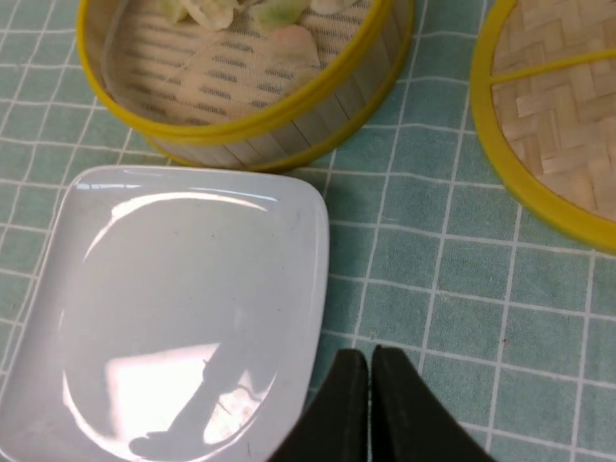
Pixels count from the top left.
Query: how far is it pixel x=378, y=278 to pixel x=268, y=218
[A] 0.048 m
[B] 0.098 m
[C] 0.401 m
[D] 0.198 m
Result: B
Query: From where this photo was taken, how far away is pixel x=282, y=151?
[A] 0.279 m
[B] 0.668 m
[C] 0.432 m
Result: C
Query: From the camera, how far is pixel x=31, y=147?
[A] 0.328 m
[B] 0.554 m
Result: B
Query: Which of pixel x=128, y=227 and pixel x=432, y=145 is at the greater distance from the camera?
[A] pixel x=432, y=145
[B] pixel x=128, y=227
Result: B
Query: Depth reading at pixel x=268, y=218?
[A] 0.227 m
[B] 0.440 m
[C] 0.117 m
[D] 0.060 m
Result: B
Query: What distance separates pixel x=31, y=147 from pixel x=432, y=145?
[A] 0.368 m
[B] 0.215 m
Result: A
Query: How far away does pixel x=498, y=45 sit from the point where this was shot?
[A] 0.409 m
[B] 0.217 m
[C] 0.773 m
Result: A
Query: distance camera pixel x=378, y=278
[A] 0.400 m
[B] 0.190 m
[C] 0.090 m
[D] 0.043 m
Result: A
